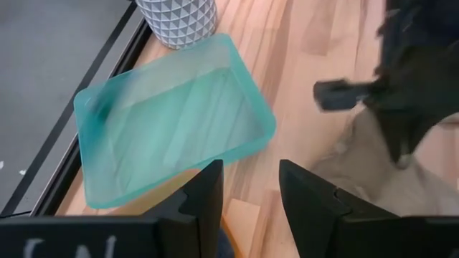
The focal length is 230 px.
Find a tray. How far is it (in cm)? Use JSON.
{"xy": [172, 129], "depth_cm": 37.5}
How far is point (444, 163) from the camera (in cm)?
30.3
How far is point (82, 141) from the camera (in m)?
0.33
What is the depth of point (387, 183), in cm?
30.3
